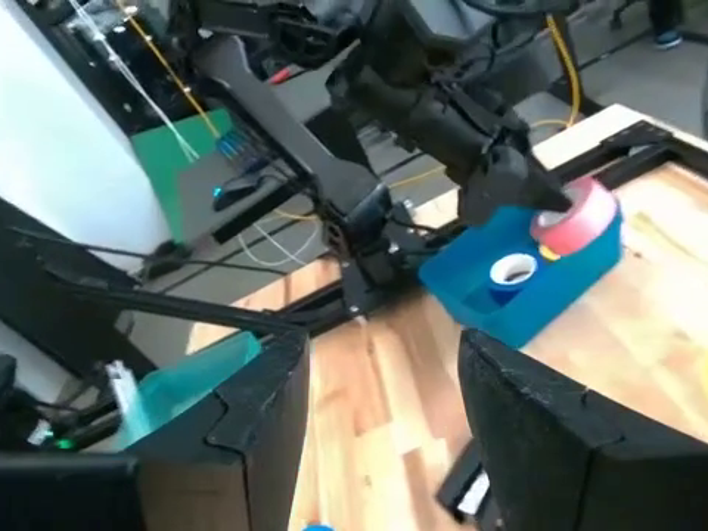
what is distance of the blue bin at column 555, row 306 to the camera

Looks like 1.5 feet.

Any idea how far the blue bin at column 555, row 306 is from the point at column 117, row 130?

About 11.3 feet apart.

Check whether the point at column 245, row 387 lies at a greater depth than the point at column 86, row 173.

no

i need the depth for the point at column 663, row 359

I'd say 1.3 feet.

